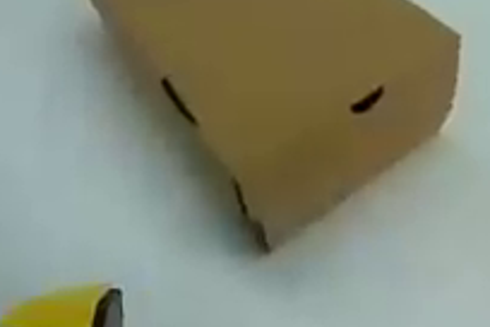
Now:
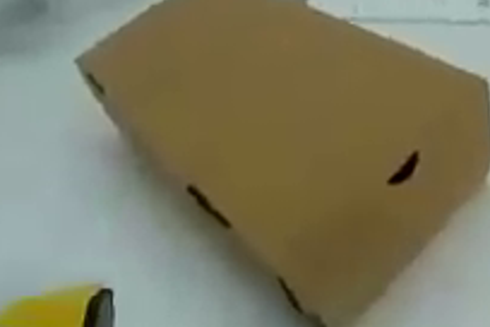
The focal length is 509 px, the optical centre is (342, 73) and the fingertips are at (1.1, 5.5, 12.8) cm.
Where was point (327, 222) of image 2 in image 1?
[290, 140]
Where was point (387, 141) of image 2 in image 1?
[357, 72]
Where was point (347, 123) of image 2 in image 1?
[323, 52]
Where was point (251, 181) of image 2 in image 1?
[224, 83]
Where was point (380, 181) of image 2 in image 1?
[344, 106]
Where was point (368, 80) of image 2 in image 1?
[350, 15]
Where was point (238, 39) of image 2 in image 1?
out of view
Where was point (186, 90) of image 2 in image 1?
out of view
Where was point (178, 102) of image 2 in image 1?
[165, 0]
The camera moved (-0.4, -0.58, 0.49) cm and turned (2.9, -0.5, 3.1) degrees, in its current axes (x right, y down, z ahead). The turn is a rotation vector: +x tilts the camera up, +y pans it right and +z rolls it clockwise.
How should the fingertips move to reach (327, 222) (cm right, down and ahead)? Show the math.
In image 1: (290, 140)
Lens distortion: too large to triangulate
Depth by eye ~ 22.1 cm
Right of the camera ~ -0.7 cm
Down from the camera ~ 6.7 cm
From the fingertips = (right, down, depth) - fingertips = (-0.7, 6.7, 22.1) - (1.1, 5.5, 12.8) = (-1.8, 1.2, 9.3) cm
Is that point where the fingertips would close? no
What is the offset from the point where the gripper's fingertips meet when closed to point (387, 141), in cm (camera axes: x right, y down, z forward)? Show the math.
In image 1: (357, 72)
Lens distortion: too large to triangulate
Depth by eye ~ 24.5 cm
Right of the camera = (x - centre x) * depth / focal length = (387 - 342) * 24.5 / 509 = 2.2 cm
Down from the camera = (y - centre y) * depth / focal length = (141 - 73) * 24.5 / 509 = 3.3 cm
From the fingertips = (right, down, depth) - fingertips = (2.2, 3.3, 24.5) - (1.1, 5.5, 12.8) = (1.1, -2.2, 11.7) cm
Is that point where the fingertips would close? no
